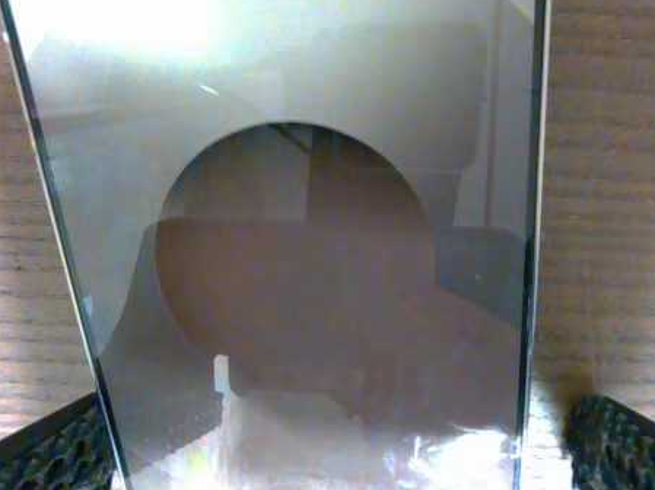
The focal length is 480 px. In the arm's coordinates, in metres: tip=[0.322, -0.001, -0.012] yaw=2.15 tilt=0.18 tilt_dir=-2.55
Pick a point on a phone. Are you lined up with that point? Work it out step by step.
Phone: pixel (318, 283)
Where the gripper would land: (346, 423)
Gap right in the image ≈ -0.006 m
Gap up in the image ≈ 0.030 m
Image right, in the arm's axes = (cos(yaw), sin(yaw)) = (cos(2.15), sin(2.15)) = (-0.547, 0.837)
Image up, in the arm's axes = (-sin(yaw), cos(yaw)) = (-0.837, -0.547)
Move = gap right · image right + gap up · image up = -0.006 · (-0.547, 0.837) + 0.030 · (-0.837, -0.547) = (-0.022, -0.021) m
New position = tip + move = (0.322, -0.001) + (-0.022, -0.021) = (0.300, -0.022) m
Distance to move = √((-0.022)² + (-0.021)²) = 0.030 m
Lined up (within 0.02 m)? 0.030 ≥ 0.02, so no
